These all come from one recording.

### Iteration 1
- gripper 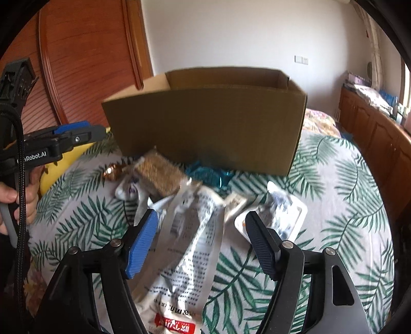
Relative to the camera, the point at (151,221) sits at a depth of 10.1 cm.

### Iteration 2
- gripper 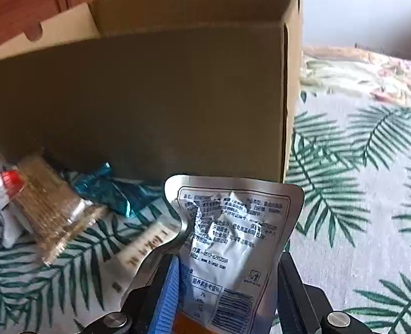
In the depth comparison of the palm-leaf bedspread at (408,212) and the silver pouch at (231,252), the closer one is the silver pouch.
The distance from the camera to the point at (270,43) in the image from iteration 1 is 121.3 cm.
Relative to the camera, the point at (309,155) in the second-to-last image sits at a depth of 23.1 cm.
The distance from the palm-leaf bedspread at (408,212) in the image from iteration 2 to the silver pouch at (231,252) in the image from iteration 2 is 15.3 cm.
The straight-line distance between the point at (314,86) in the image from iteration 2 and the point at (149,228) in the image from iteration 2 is 85.6 cm.
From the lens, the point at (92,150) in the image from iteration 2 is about 23.7 cm away.
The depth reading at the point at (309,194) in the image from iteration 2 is 21.2 cm.
